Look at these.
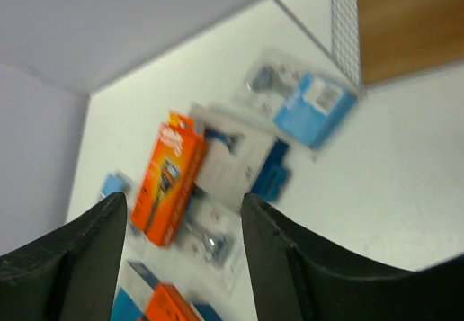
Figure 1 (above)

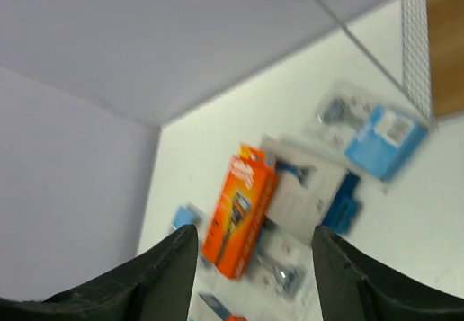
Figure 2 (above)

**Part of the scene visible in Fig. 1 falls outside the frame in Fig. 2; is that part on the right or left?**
right

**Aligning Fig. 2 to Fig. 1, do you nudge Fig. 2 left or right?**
left

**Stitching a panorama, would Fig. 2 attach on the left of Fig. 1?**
yes

